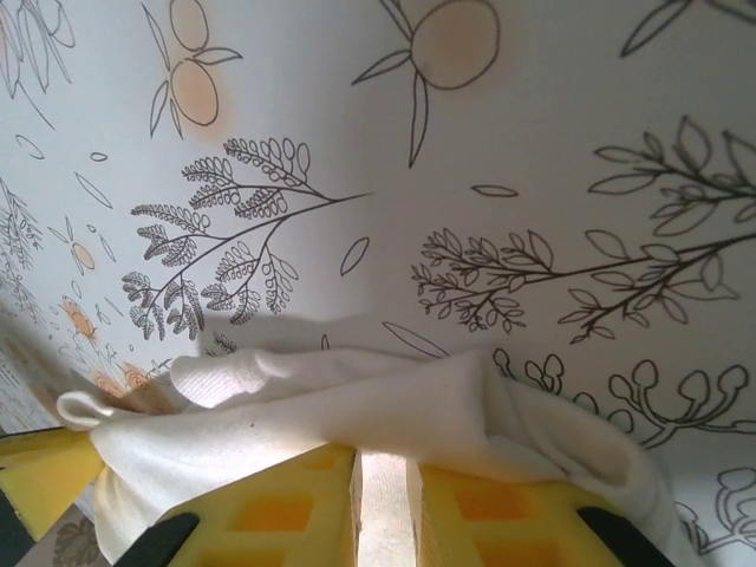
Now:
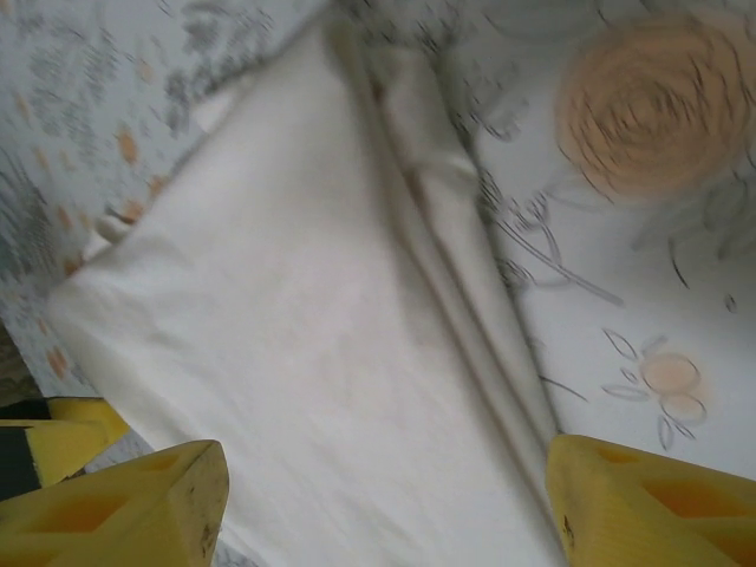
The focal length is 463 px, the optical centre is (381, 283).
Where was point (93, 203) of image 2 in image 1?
[51, 355]
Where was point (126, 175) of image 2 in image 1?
[88, 348]
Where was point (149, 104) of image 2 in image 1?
[101, 293]
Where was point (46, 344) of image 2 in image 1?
hidden
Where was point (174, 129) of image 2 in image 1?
[145, 332]
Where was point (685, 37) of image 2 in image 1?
out of view
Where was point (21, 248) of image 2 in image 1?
out of view
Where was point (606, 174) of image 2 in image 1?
out of view
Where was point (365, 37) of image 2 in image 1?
[492, 355]
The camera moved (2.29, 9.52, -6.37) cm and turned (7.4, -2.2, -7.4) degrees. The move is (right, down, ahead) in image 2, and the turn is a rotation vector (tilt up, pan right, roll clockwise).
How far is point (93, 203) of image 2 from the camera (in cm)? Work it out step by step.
In image 1: (51, 355)
Lens distortion: small
Without the rotation = (51, 355) rotated by (-7.4, 2.2, 7.4) degrees = (60, 372)
Shift in y = 372 - 203 = 169 px
Pixels from centre = 372 - 283 = 89 px
Depth = (focal length * move down - pixels from centre * move ahead) / shift = (463 * 9.52 - 89 * (-6.37)) / 169 = (4407.76 - (-566.93)) / 169 = 4974.69 / 169 = 29.4 cm
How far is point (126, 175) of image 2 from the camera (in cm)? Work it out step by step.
In image 1: (88, 348)
Lens distortion: small
Without the rotation = (88, 348) rotated by (-7.4, 2.2, 7.4) degrees = (97, 370)
Shift in y = 370 - 175 = 195 px
Pixels from centre = 370 - 283 = 87 px
Depth = (focal length * move down - pixels from centre * move ahead) / shift = (463 * 9.52 - 87 * (-6.37)) / 195 = (4407.76 - (-554.19)) / 195 = 4961.95 / 195 = 25.4 cm
